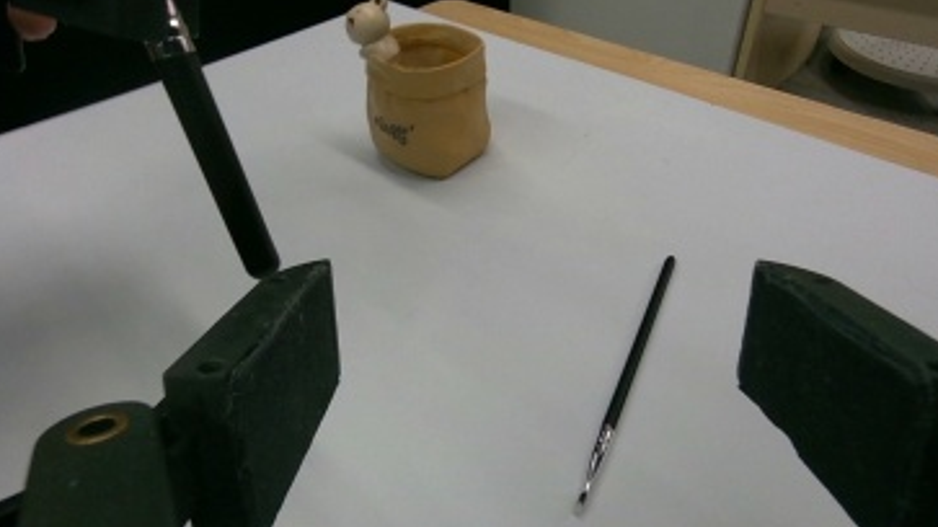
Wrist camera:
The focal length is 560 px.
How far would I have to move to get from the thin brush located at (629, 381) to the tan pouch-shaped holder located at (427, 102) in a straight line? The real-world distance between the thin brush and the tan pouch-shaped holder is approximately 19.9 centimeters.
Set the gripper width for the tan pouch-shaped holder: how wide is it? The real-world width of the tan pouch-shaped holder is close to 7.4 centimeters.
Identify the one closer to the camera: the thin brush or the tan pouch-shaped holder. Depth-wise, of the thin brush and the tan pouch-shaped holder, the nearer is the thin brush.
